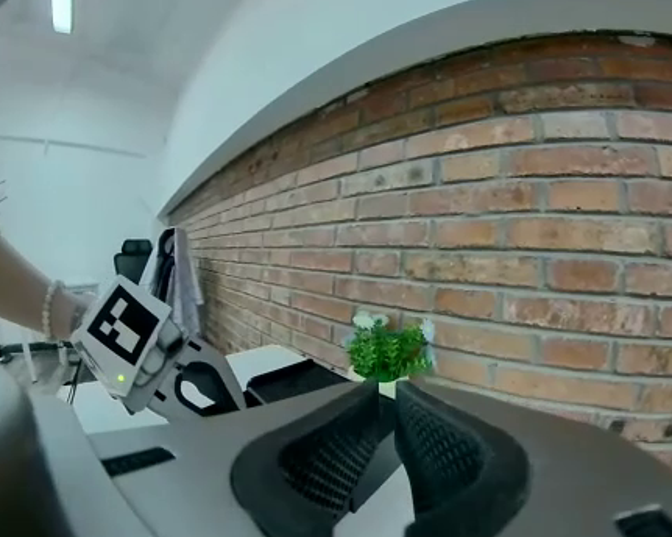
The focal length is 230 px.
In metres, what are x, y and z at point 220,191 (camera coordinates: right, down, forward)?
(-0.629, -0.404, 1.215)

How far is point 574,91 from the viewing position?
20.2 centimetres

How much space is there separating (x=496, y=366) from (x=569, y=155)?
1.193 feet

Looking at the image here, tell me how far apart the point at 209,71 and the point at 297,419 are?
6.260 feet

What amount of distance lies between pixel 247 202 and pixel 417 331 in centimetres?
84.8

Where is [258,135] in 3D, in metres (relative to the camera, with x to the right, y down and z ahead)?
(-0.283, -0.452, 0.752)

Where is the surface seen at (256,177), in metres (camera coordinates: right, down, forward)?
(-0.323, -0.355, 0.903)

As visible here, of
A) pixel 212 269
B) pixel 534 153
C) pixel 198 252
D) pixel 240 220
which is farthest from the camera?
pixel 198 252

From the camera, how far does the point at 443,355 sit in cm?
38.5

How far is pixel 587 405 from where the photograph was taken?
20.6cm

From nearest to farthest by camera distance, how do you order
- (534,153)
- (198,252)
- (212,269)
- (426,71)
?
1. (534,153)
2. (426,71)
3. (212,269)
4. (198,252)

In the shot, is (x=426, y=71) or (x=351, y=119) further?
(x=351, y=119)

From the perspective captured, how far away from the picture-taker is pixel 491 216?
32.3 cm

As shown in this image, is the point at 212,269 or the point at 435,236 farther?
the point at 212,269

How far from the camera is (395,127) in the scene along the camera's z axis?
0.45 meters

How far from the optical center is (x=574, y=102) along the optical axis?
0.21 meters

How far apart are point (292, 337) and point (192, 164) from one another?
43.01 inches

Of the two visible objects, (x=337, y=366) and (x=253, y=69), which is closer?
(x=337, y=366)

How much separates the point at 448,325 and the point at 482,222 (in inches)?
7.46

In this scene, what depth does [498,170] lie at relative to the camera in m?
0.31

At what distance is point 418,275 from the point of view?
420 mm

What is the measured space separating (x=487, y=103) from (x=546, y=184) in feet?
0.61

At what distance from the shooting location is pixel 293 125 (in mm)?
726
